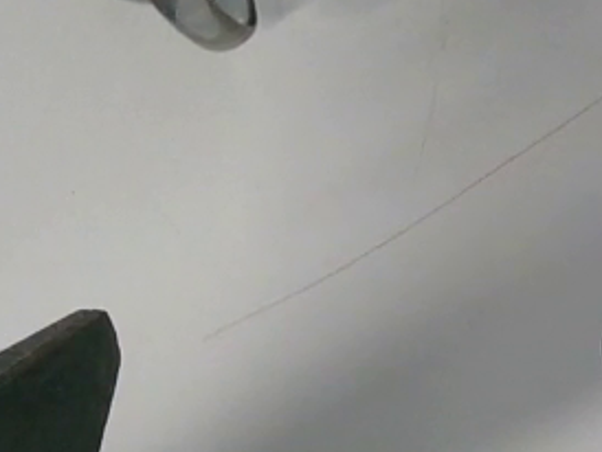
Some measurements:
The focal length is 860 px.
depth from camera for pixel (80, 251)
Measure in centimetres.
Roughly 35.9 centimetres from the viewpoint.
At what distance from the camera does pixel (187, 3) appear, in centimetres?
Looks like 25.9 centimetres.
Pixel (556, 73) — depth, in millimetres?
I'd estimate 296 millimetres.
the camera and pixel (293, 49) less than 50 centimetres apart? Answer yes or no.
Yes
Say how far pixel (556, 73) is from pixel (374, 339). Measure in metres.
I get 0.117 metres.
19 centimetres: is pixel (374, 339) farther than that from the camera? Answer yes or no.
Yes
